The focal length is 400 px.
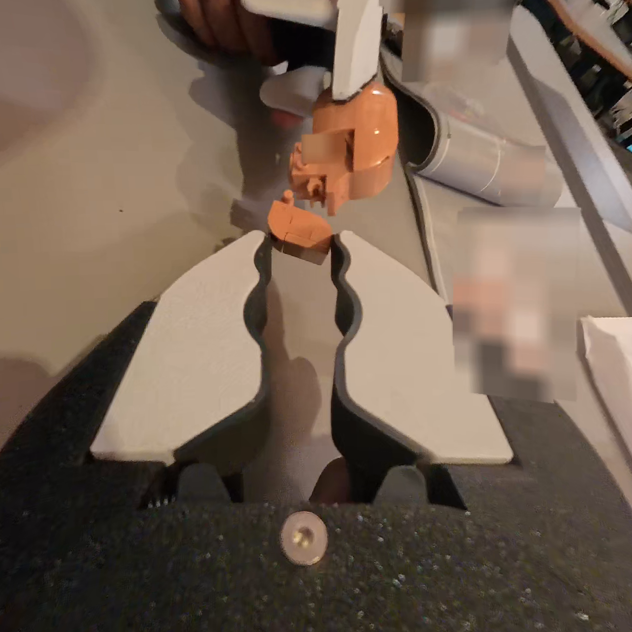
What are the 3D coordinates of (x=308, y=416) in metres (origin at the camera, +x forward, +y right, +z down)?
(0.173, -0.004, 0.040)

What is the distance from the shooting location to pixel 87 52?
177 millimetres

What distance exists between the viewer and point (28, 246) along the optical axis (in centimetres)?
13.8

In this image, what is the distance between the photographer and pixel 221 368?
0.08 m

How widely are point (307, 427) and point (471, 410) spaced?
10.6cm

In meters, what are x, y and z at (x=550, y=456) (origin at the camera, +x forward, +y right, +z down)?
(0.069, 0.037, 0.022)

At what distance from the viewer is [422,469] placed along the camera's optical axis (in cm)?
6.7

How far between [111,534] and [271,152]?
205 mm

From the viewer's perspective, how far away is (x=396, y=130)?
0.14 m

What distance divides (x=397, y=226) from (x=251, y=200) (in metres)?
0.10

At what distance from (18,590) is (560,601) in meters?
0.06

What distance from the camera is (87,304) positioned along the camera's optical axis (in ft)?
0.47

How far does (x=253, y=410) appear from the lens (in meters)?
0.07

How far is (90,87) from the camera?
0.562 ft

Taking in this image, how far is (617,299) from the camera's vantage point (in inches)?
14.85

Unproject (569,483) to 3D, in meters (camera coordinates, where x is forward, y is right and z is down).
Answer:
(0.065, 0.038, 0.025)
